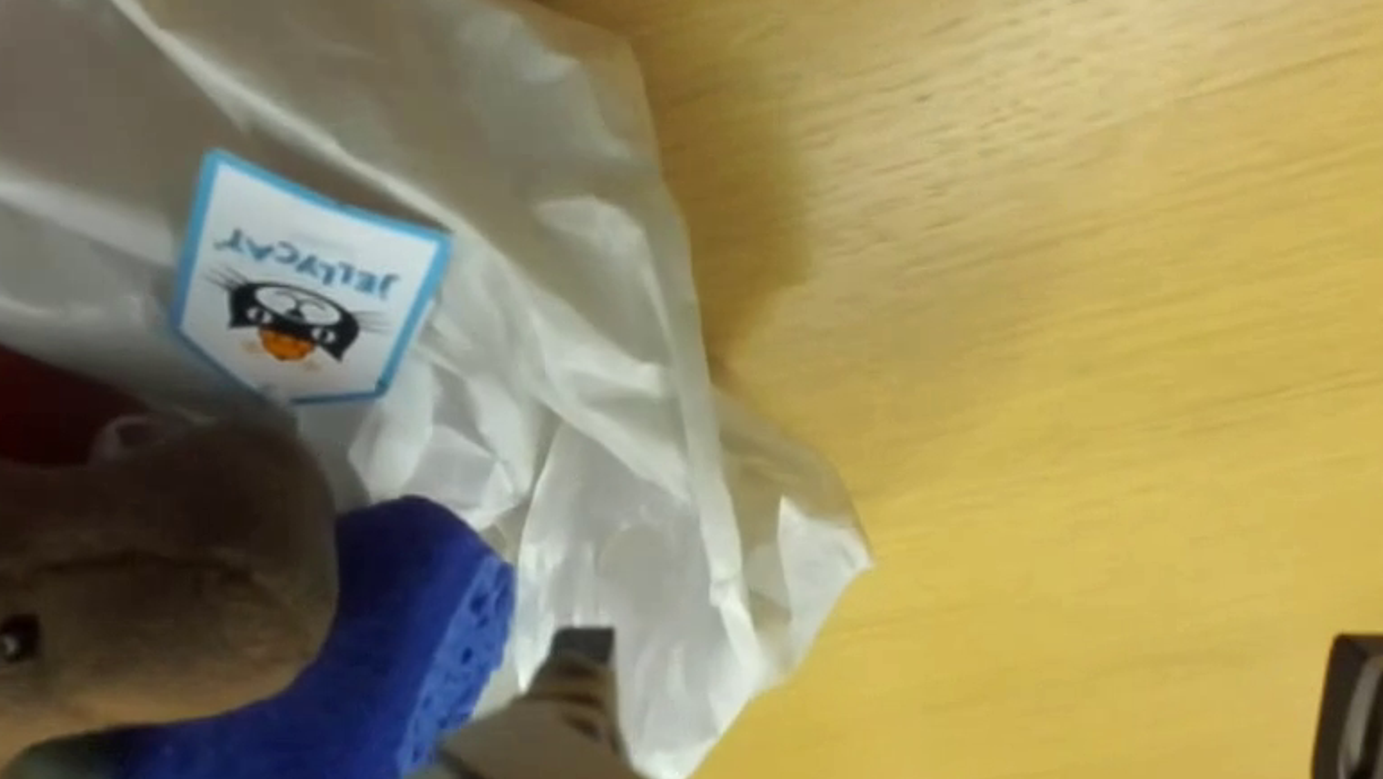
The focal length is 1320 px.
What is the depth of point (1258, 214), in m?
0.28
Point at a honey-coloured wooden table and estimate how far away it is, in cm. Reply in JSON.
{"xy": [1274, 253], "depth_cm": 29.3}
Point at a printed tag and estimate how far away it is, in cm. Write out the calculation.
Location: (309, 279)
Edge pixels: (182, 251), (415, 339)
Apparent span = √((415 − 182)² + (339 − 251)²) = 249 px
Actual span ≈ 3.4 cm
Depth = focal length × actual span ÷ apparent span = 1320 × 3.4 ÷ 249 = 18.0 cm
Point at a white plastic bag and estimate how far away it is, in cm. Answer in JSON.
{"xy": [539, 234], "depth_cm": 18.2}
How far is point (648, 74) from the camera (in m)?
0.24
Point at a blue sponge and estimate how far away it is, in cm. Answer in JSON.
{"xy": [363, 681], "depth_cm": 20.0}
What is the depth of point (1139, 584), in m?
0.40
